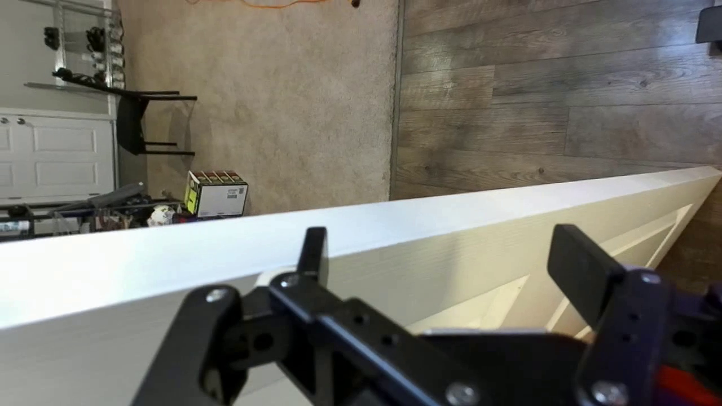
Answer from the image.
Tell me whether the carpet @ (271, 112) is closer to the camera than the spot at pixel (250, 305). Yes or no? No
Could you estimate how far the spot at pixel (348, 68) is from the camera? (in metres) 2.051 m
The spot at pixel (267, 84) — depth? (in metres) 2.585 m
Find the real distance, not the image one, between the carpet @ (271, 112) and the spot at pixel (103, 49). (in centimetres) 287.3 cm
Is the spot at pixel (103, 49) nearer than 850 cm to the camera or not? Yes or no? Yes
